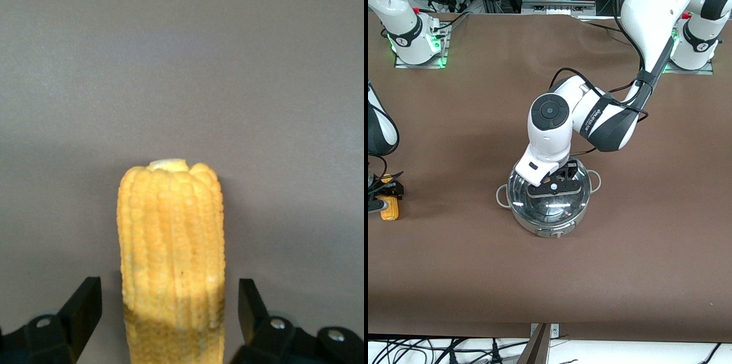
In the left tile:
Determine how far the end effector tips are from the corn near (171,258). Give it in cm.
5.0 cm.
